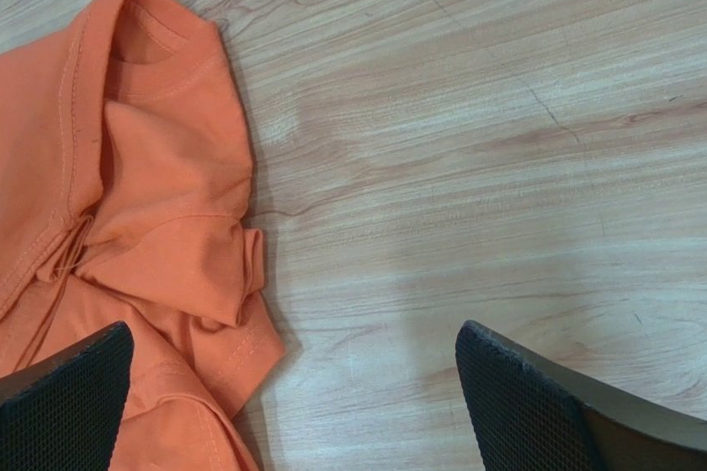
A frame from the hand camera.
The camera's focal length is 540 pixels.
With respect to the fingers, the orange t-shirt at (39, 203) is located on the left.
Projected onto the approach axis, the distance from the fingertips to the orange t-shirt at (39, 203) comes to 0.142 m.
